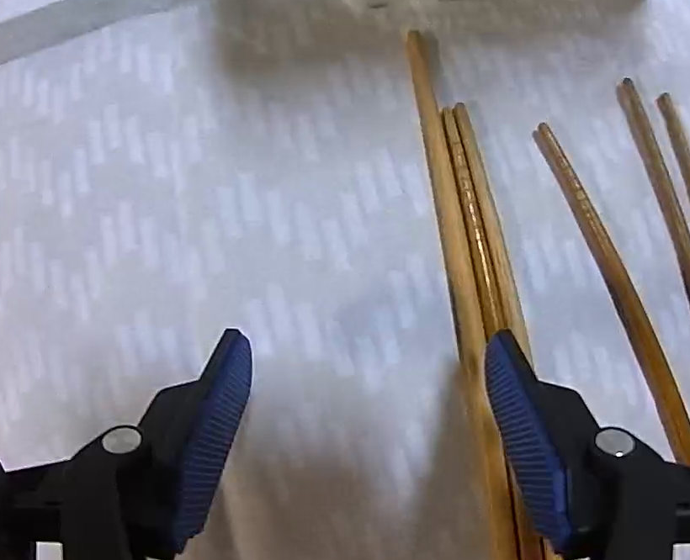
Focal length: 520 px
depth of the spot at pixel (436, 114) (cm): 15.5
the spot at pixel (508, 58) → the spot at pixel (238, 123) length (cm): 9.4
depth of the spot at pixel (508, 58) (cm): 15.9
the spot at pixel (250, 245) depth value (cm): 15.1
